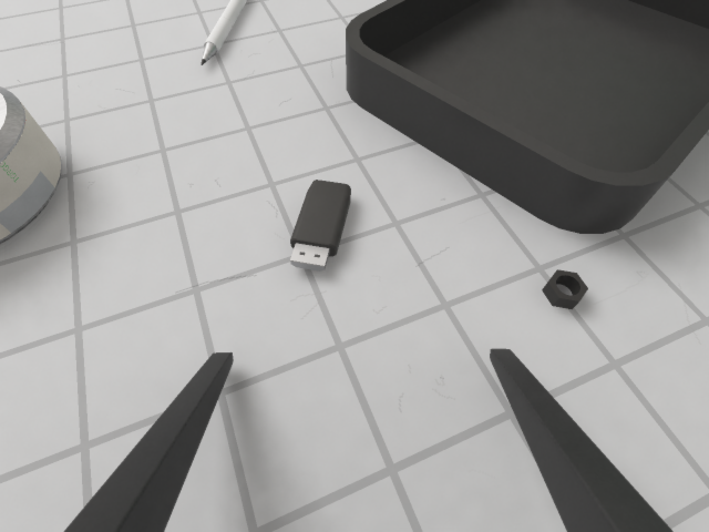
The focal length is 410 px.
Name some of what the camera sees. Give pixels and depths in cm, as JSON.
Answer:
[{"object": "pen", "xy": [222, 29], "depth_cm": 25.7}, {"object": "nut", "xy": [571, 284], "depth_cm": 16.1}, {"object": "plug", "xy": [320, 224], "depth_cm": 17.0}, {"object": "tray", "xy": [546, 88], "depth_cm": 23.1}]

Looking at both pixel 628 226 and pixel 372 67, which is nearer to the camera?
pixel 628 226

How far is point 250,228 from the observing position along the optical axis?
0.180 m

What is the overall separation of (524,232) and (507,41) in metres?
0.149

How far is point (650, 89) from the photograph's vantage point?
9.06 inches

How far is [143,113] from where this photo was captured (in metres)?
0.224

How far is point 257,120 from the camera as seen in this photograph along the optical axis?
8.68 inches

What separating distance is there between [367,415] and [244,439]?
0.040 metres

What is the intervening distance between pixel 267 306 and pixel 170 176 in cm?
8.9

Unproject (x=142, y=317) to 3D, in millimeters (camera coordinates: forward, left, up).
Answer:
(157, 81, -20)

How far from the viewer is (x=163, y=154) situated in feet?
0.676

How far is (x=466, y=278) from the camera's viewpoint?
0.166 m

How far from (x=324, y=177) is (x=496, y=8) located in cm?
19.2

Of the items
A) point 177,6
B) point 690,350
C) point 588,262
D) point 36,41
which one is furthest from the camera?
point 177,6

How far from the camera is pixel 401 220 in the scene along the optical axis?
183 mm

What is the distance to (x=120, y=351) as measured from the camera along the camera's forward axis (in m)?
0.149

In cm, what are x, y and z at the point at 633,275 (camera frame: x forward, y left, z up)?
(16.7, -11.3, -0.4)

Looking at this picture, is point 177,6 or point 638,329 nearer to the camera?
point 638,329
